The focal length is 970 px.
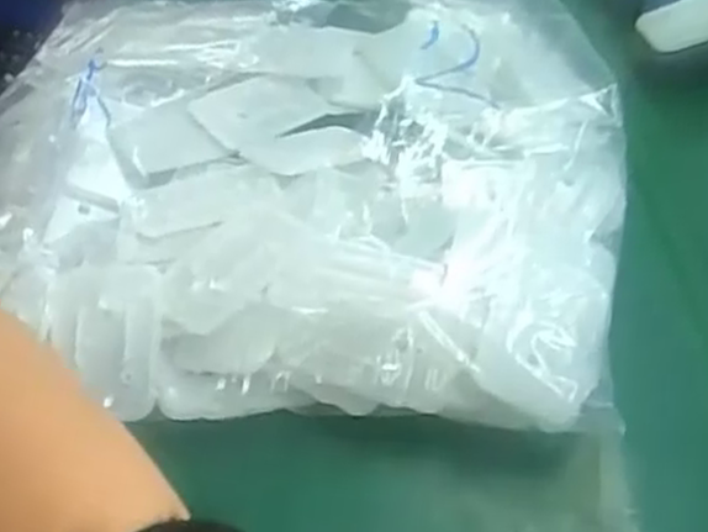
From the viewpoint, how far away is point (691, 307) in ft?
1.47

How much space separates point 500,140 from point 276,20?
14.6 centimetres

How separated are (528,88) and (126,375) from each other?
24.0 centimetres

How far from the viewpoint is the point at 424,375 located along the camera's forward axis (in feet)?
1.21

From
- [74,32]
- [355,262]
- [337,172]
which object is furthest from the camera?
[74,32]

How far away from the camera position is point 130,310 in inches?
14.84

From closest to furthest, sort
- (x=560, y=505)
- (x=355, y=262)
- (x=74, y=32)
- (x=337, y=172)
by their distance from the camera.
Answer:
1. (x=560, y=505)
2. (x=355, y=262)
3. (x=337, y=172)
4. (x=74, y=32)

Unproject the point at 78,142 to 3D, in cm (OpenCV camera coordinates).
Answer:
(-12.6, -5.6, 43.5)

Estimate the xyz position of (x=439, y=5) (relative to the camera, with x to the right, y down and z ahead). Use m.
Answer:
(0.044, -0.136, 0.518)

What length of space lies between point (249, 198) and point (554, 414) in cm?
16.8

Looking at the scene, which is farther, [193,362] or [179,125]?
[179,125]

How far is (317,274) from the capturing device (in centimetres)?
38.4

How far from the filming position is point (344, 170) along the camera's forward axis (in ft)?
1.50

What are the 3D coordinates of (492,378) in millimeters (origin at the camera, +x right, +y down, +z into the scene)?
(51, 41, 360)

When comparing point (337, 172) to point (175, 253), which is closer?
point (175, 253)

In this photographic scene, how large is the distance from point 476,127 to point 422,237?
0.266ft

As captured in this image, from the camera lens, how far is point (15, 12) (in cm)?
87.0

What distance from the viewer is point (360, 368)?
0.37m

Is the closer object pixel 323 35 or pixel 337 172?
pixel 337 172

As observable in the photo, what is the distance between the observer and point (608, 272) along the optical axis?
0.41 metres

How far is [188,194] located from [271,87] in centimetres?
9.7

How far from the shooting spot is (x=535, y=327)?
0.37 metres

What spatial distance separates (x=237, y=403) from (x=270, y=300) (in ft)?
0.14
